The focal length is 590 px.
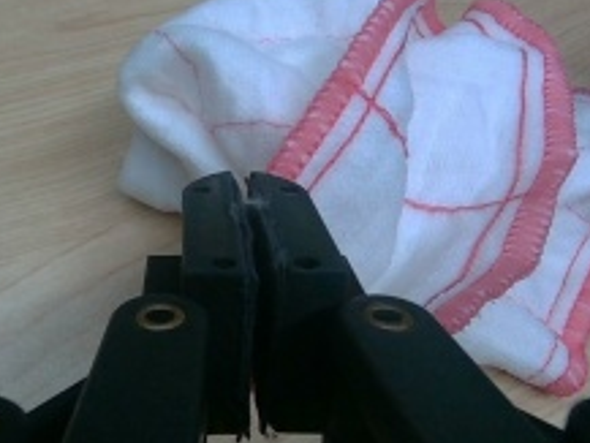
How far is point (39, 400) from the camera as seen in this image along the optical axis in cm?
14.1

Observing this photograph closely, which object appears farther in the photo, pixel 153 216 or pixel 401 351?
pixel 153 216

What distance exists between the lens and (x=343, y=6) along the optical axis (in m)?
0.17

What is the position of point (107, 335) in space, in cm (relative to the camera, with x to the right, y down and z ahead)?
(-2.2, 1.4, 6.8)

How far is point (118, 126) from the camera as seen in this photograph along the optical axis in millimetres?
193

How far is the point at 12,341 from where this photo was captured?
0.481ft

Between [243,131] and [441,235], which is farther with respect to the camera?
[441,235]

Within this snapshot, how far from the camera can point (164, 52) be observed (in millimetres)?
149

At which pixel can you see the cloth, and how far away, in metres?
[455, 137], 0.168 metres

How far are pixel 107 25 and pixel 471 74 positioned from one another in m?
0.13

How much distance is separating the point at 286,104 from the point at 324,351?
2.88 inches

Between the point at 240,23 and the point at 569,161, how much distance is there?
94mm

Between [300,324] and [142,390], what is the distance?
2.7 cm

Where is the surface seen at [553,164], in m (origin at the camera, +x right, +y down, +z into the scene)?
(0.066, -0.015, 0.168)

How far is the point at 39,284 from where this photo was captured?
15.7 cm

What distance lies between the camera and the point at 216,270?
0.08 meters

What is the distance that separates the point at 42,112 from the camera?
0.19m

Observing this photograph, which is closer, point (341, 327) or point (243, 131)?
point (341, 327)
